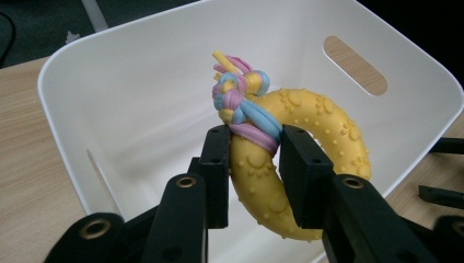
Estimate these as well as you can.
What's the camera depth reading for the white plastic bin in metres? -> 0.212
